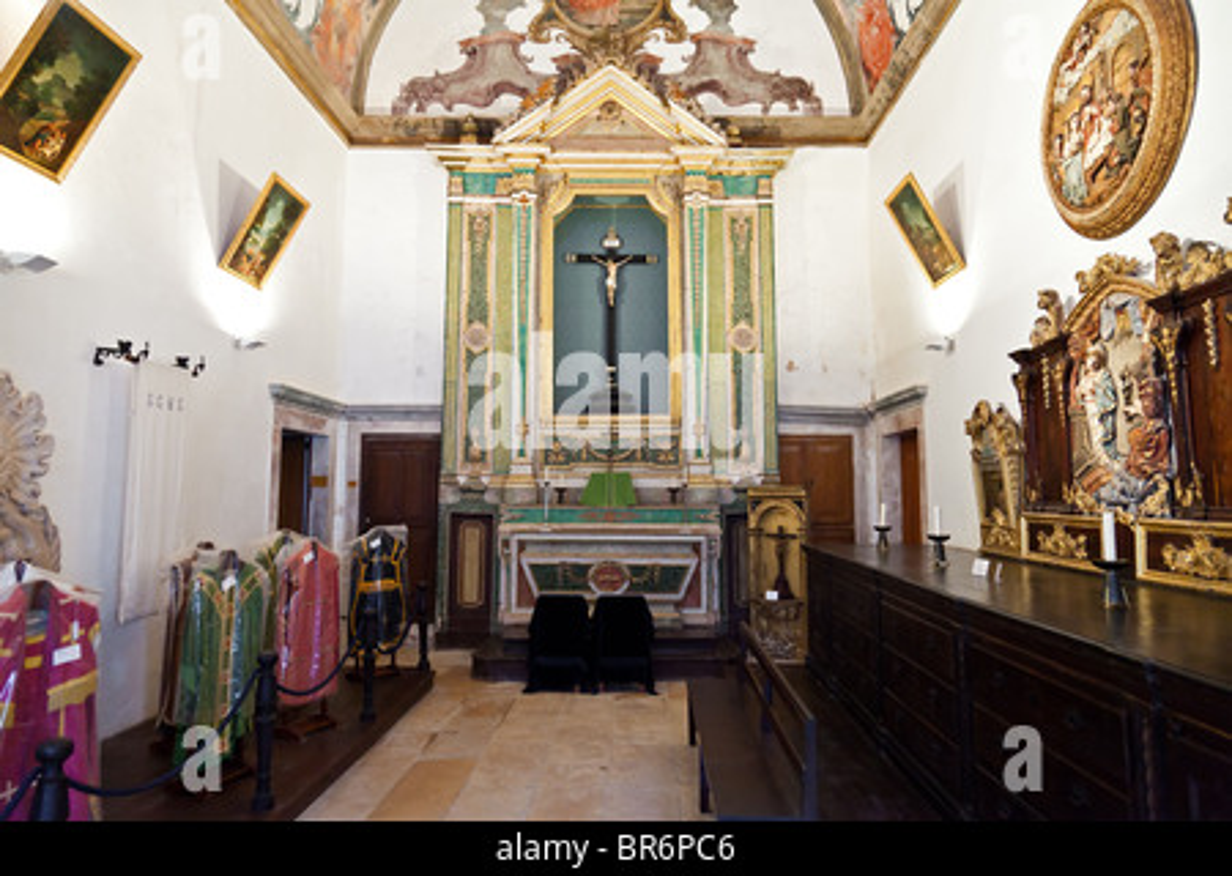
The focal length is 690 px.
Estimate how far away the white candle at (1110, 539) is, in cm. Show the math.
Opposite edges: (1108, 510), (1109, 561)
Real size ≈ 21.7 cm
Size in pixels = √((1109 − 1108)² + (561 − 510)²) = 51 px
Distance from the camera = focal length × real size ÷ size in pixels = 690 × 21.7 ÷ 51 = 293.6 cm
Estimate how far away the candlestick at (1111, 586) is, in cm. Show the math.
Opposite edges: (1111, 559), (1111, 608)
Real size ≈ 20.9 cm
Size in pixels = 608 − 559 = 49 px
Distance from the camera = focal length × real size ÷ size in pixels = 690 × 20.9 ÷ 49 = 294.3 cm
